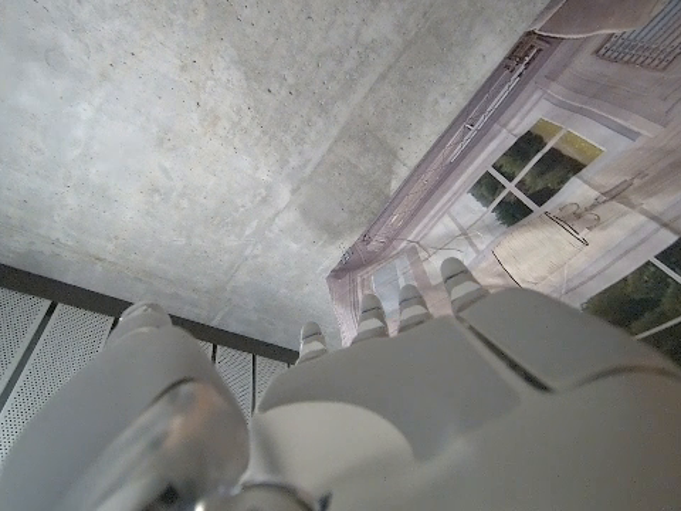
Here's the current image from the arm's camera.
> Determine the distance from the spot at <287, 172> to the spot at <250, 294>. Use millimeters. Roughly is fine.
554 mm
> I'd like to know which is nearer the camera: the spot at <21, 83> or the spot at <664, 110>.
the spot at <664, 110>
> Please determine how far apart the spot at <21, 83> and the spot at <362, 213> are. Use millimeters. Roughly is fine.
960 mm
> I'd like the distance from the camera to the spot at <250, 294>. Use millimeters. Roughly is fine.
1304 mm
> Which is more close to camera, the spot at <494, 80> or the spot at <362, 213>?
the spot at <494, 80>
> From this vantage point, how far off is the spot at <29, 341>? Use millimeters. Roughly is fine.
904 mm
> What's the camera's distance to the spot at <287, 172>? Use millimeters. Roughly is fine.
973 mm
